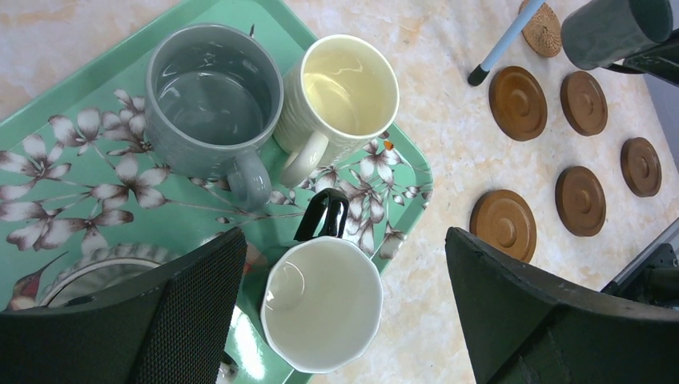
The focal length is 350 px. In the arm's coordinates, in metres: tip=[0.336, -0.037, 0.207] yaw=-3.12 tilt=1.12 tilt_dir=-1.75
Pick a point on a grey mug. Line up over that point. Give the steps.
Grey mug: at (213, 74)
Where the gripper would land: (297, 245)
Offset right in the picture ~ -0.059 m
Offset up in the picture ~ 0.155 m
Picture right, in the arm's axes = (cos(yaw), sin(yaw)) = (cos(-3.12), sin(-3.12)) = (-1.000, -0.022)
Picture up, in the arm's axes = (-sin(yaw), cos(yaw)) = (0.022, -1.000)
Move = offset right * picture right + offset up * picture up = -0.059 * (-1.000, -0.022) + 0.155 * (0.022, -1.000) = (0.062, -0.154) m
Goal = tip + move = (0.336, -0.037) + (0.062, -0.154) = (0.398, -0.191) m
Length of the move = sqrt(0.062**2 + (-0.154)**2) = 0.166 m
Already lined up (within 0.02 m)? 0.166 >= 0.02, so no
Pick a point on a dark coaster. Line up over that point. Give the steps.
Dark coaster: at (503, 220)
Where the gripper would land: (297, 245)
Offset right in the picture ~ 0.304 m
Offset up in the picture ~ 0.045 m
Picture right, in the arm's axes = (cos(yaw), sin(yaw)) = (cos(-3.12), sin(-3.12)) = (-1.000, -0.022)
Picture up, in the arm's axes = (-sin(yaw), cos(yaw)) = (0.022, -1.000)
Move = offset right * picture right + offset up * picture up = 0.304 * (-1.000, -0.022) + 0.045 * (0.022, -1.000) = (-0.303, -0.052) m
Goal = tip + move = (0.336, -0.037) + (-0.303, -0.052) = (0.033, -0.089) m
Length of the move = sqrt((-0.303)**2 + (-0.052)**2) = 0.307 m
Already lined up (within 0.02 m)? 0.307 >= 0.02, so no
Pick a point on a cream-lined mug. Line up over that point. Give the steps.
Cream-lined mug: at (340, 84)
Where the gripper would land: (297, 245)
Offset right in the picture ~ 0.064 m
Offset up in the picture ~ 0.170 m
Picture right, in the arm's axes = (cos(yaw), sin(yaw)) = (cos(-3.12), sin(-3.12)) = (-1.000, -0.022)
Picture up, in the arm's axes = (-sin(yaw), cos(yaw)) = (0.022, -1.000)
Move = offset right * picture right + offset up * picture up = 0.064 * (-1.000, -0.022) + 0.170 * (0.022, -1.000) = (-0.060, -0.171) m
Goal = tip + move = (0.336, -0.037) + (-0.060, -0.171) = (0.276, -0.208) m
Length of the move = sqrt((-0.060)**2 + (-0.171)**2) = 0.181 m
Already lined up (within 0.02 m)? 0.181 >= 0.02, so no
